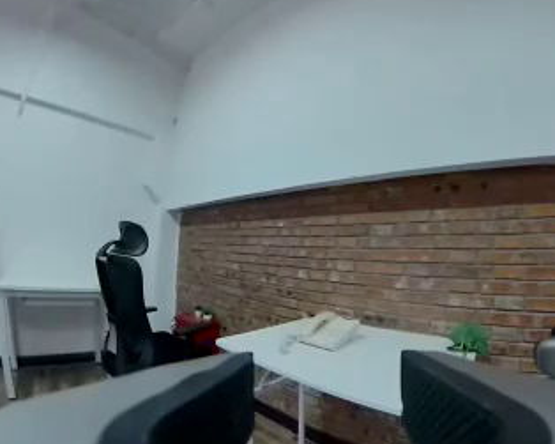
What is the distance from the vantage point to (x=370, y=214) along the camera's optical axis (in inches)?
46.85

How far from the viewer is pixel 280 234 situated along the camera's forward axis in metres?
1.59

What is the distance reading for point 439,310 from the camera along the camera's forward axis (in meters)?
0.91

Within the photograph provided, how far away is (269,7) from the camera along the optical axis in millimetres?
1881

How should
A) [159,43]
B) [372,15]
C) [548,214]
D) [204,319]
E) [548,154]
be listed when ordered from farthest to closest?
[159,43] > [204,319] > [372,15] > [548,214] > [548,154]

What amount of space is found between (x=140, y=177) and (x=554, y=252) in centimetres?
293.9

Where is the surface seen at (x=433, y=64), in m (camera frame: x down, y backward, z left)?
(-0.680, -0.910, -0.638)

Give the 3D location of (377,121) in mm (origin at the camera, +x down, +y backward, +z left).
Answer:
(-448, -1072, -427)

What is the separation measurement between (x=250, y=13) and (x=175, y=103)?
3.951ft

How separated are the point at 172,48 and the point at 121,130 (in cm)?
107.2

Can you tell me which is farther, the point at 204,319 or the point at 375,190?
the point at 204,319

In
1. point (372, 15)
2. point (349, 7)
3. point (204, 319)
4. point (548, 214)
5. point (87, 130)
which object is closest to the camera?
point (548, 214)

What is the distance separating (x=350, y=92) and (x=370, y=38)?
33.7 cm

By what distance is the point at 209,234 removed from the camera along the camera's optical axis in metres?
2.16

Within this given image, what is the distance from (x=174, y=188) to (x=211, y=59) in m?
1.32

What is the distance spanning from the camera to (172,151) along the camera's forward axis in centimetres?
261.5

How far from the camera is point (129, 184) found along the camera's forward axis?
236.3 centimetres

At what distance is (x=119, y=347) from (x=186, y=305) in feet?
3.45

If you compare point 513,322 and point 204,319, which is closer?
point 513,322

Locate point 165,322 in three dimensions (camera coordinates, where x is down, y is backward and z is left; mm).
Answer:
(938, -2404, 1077)

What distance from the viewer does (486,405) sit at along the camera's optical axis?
0.04 meters

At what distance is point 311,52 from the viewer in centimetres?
143.5
